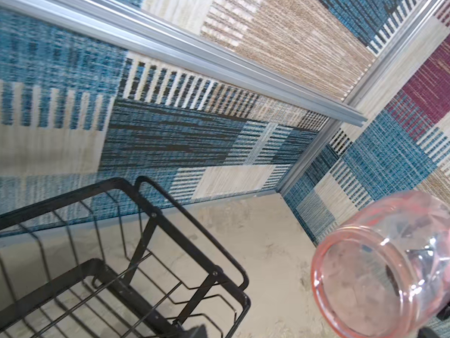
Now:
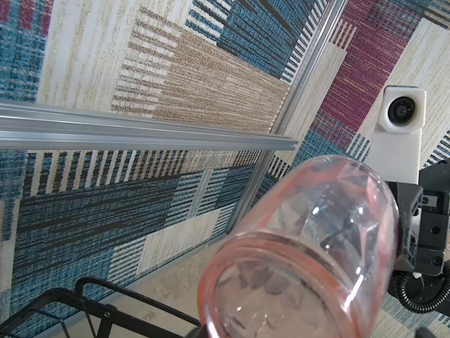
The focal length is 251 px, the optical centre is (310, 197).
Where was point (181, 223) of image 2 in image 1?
[238, 166]
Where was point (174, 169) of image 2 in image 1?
[243, 112]
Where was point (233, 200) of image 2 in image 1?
[289, 161]
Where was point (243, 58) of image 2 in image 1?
[333, 13]
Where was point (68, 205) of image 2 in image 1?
[149, 116]
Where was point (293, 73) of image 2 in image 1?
[383, 44]
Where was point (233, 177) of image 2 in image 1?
[294, 138]
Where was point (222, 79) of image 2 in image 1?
[307, 32]
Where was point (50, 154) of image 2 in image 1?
[143, 64]
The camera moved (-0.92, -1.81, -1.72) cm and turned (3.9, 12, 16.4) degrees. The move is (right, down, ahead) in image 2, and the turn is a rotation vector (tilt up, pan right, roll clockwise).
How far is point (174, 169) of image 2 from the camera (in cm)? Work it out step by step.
Same point in image 1: (243, 112)
Lens distortion: small, but non-square pixels can throw off triangulation
Depth ~ 51.7 cm
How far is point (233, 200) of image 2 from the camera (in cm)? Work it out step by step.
Same point in image 1: (289, 161)
Lens distortion: small
With the camera's turn undone = (289, 161) rotated by (-3.9, -12, -16.4) degrees = (228, 192)
Disparity in y = 192 - 200 = -8 px, too small to triangulate
Depth ~ 82.3 cm
